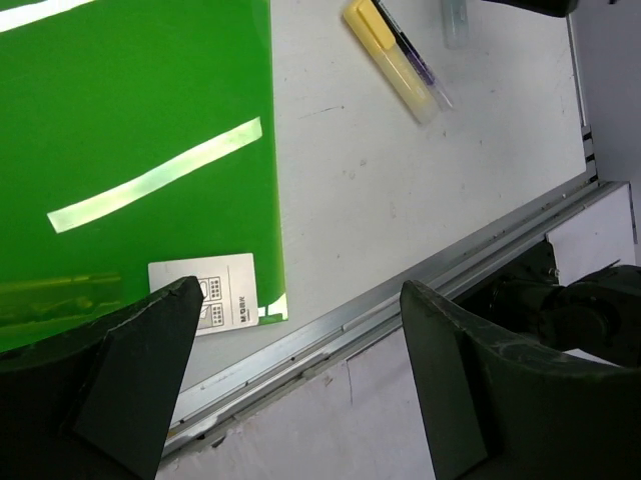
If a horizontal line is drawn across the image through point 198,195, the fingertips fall below it.
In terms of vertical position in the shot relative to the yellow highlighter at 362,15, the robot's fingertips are further down.
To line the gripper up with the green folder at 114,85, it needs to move 0.117 m left.
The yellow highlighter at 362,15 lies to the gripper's right.
